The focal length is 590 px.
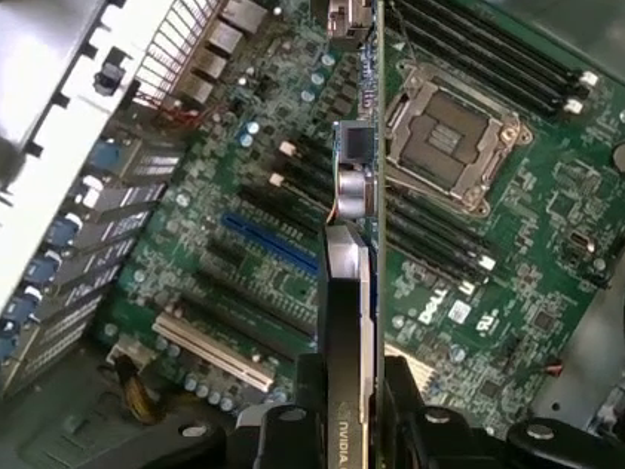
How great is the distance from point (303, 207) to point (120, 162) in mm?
141

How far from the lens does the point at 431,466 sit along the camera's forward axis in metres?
0.10

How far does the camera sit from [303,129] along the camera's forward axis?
380 mm

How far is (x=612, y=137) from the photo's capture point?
38.6cm

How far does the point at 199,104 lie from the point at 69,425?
0.657ft

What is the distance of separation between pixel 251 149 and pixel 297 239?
67 mm

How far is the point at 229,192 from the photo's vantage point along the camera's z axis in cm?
38.5

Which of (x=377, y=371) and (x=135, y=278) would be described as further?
(x=135, y=278)

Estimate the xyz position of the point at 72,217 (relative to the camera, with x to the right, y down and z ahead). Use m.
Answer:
(-0.112, -0.008, 0.272)

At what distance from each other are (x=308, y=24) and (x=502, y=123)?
142mm

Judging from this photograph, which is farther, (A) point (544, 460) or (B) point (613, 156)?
(B) point (613, 156)

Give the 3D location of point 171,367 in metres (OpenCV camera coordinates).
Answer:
(-0.094, 0.088, 0.398)

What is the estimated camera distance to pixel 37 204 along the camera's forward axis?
0.24 meters

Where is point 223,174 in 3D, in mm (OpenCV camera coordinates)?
(-58, -40, 384)

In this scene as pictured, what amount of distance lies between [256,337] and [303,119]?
0.15 metres

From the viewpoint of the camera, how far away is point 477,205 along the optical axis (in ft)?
1.27

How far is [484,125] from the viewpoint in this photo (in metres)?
0.38

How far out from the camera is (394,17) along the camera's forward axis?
372 millimetres

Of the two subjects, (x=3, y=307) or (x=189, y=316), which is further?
(x=189, y=316)

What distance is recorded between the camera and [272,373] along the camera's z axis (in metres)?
0.40

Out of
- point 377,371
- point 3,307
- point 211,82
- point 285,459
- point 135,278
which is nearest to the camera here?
point 285,459

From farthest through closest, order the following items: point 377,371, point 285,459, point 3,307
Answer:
point 3,307 > point 377,371 > point 285,459

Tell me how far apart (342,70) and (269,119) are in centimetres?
5.7
